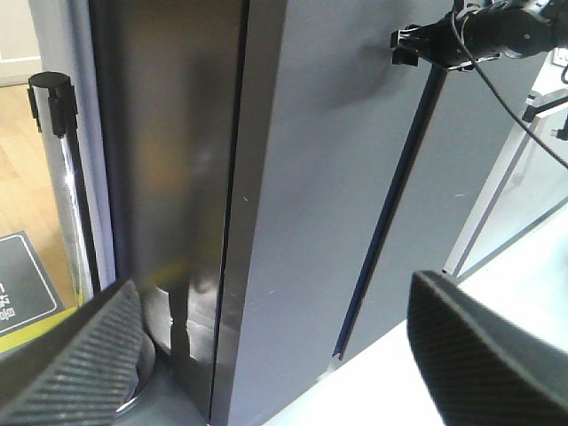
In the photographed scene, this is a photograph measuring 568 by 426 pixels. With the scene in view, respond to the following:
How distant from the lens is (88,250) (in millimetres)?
990

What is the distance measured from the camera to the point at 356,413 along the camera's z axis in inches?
49.04

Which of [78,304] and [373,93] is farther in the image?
[78,304]

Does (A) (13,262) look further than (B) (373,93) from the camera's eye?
Yes

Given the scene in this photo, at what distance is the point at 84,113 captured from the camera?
3.475 feet

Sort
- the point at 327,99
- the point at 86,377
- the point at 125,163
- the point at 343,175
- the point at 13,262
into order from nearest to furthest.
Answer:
the point at 86,377 < the point at 327,99 < the point at 343,175 < the point at 125,163 < the point at 13,262

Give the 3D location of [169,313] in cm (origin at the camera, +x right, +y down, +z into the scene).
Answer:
(-26.7, 30.8, 113.6)

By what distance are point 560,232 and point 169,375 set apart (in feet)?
6.431

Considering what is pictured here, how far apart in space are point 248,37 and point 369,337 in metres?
1.094

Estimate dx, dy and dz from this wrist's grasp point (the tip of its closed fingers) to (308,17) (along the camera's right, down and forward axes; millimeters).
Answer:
(42, -243, 409)

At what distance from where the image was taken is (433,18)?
2.283 feet

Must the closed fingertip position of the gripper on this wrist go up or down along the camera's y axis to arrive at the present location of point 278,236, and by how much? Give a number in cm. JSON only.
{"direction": "down", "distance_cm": 4.2}

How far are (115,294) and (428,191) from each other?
1031 millimetres

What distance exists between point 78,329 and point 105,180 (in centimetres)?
119.6

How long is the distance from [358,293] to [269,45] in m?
0.808

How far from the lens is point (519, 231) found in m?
2.027

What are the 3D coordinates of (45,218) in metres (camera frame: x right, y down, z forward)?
(-0.899, 0.096, 1.747)

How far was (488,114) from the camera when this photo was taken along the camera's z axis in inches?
40.74

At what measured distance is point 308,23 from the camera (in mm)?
535

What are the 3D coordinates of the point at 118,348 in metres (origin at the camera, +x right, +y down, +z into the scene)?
(-0.036, 0.036, 0.103)

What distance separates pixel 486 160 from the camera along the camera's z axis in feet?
3.930

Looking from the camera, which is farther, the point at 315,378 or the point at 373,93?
the point at 315,378

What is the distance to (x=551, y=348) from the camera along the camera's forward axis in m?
0.081

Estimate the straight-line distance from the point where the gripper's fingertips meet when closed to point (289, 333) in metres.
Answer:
0.902

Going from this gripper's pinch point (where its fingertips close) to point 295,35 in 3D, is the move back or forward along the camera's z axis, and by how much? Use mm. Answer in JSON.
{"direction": "forward", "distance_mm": 410}

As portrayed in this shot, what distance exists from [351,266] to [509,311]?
3.661 ft

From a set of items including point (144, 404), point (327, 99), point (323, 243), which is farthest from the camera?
point (144, 404)
